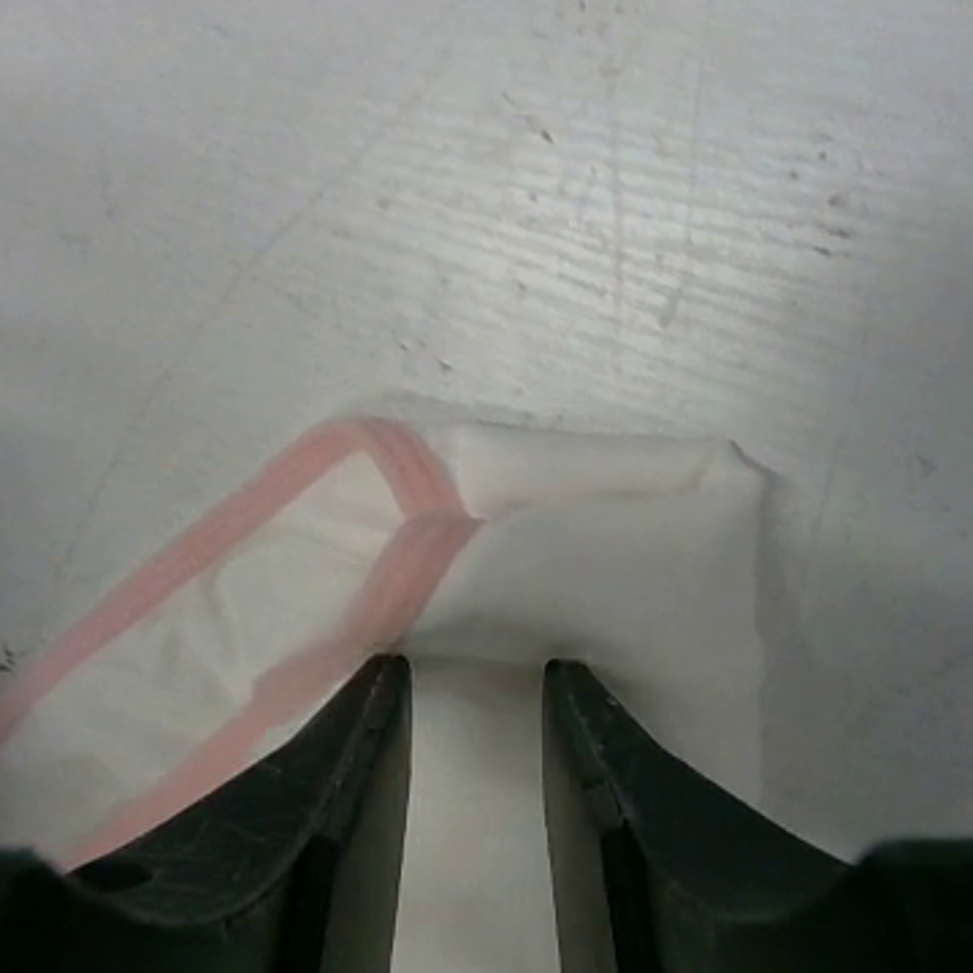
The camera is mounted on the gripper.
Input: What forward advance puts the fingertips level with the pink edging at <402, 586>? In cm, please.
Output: 2.6
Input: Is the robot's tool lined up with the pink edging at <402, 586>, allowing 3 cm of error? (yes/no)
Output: yes
